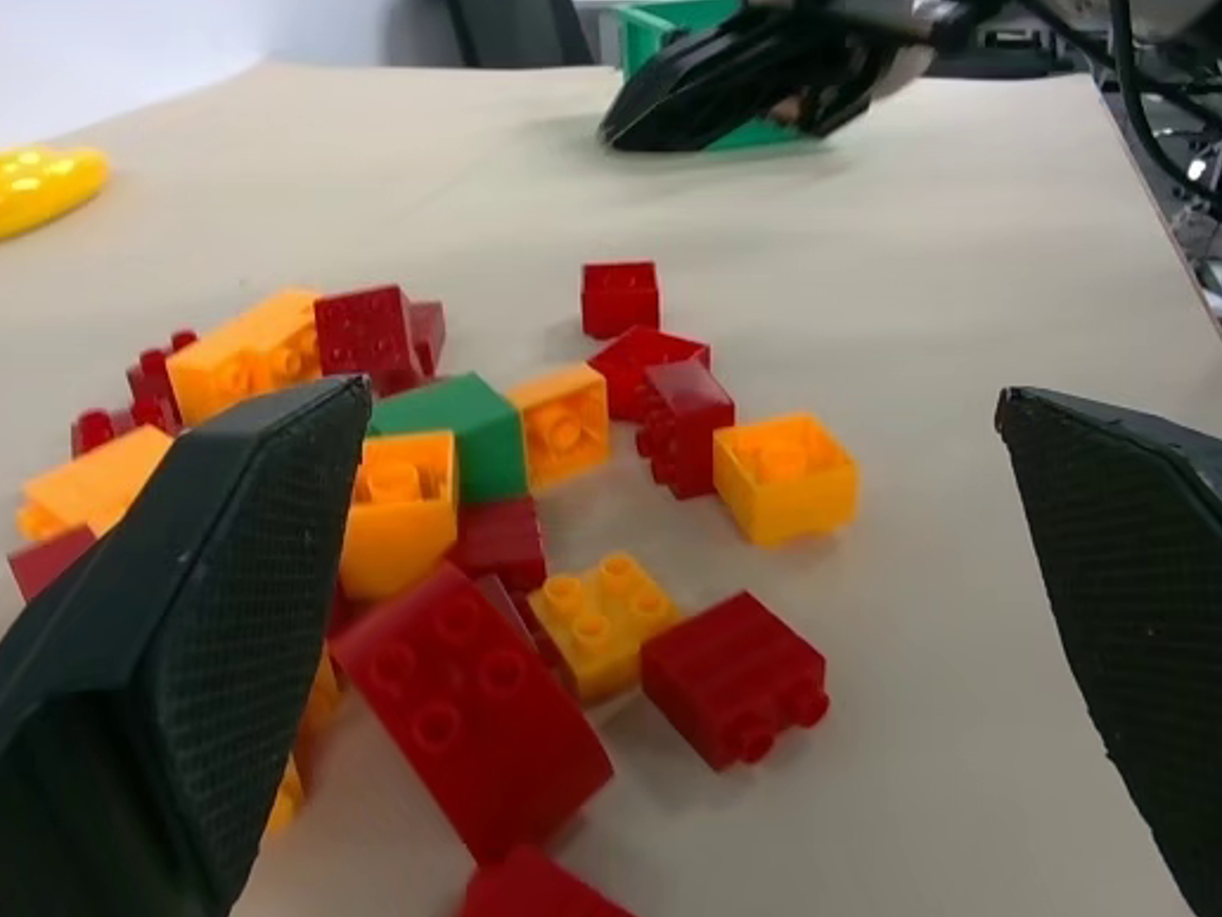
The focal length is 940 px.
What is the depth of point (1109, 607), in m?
0.080
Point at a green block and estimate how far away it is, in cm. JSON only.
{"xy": [462, 404], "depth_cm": 26.4}
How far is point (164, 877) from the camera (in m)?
0.062
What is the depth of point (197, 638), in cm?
6.2
